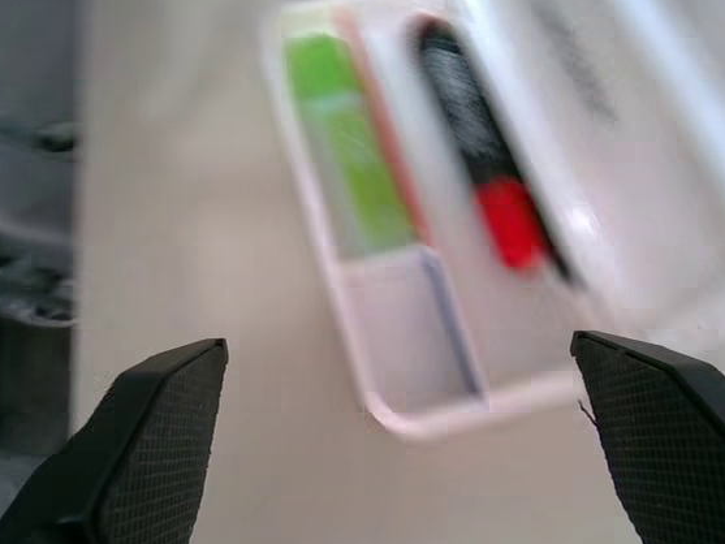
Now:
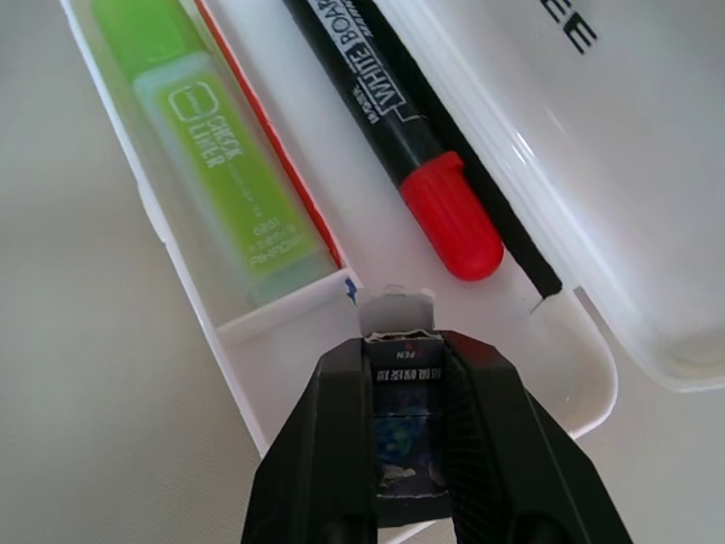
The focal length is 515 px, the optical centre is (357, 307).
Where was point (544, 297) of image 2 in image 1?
[564, 285]
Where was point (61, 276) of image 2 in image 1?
[238, 224]
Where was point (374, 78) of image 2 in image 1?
[469, 121]
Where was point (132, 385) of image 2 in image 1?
[271, 300]
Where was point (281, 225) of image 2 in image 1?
[388, 207]
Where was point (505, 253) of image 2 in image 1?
[542, 250]
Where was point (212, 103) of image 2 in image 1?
[357, 123]
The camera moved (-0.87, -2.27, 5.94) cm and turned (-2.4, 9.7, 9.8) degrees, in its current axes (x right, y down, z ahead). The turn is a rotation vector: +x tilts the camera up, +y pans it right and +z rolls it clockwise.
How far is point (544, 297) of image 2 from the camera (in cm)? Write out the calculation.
Same point in image 1: (564, 285)
Lens distortion: small
With the camera's turn undone = (564, 285) rotated by (2.4, -9.7, -9.8) degrees = (461, 239)
Shift in x = 461 - 544 = -83 px
Pixels from centre = 461 - 357 = 104 px
Depth = (focal length * move right - pixels from centre * move ahead) / shift = (515 * (-0.87) - 104 * 5.94) / (-83) = (-448.05 - 617.76) / (-83) = -1065.81 / (-83) = 12.8 cm
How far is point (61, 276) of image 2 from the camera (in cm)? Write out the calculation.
Same point in image 1: (238, 224)
Lens distortion: small
With the camera's turn undone = (238, 224) rotated by (2.4, -9.7, -9.8) degrees = (125, 227)
Shift in x = 125 - 61 = 64 px
Pixels from centre = 125 - 357 = -232 px
Depth = (focal length * move right - pixels from centre * move ahead) / shift = (515 * (-0.87) - (-232) * 5.94) / 64 = (-448.05 - (-1378.08)) / 64 = 930.03 / 64 = 14.5 cm
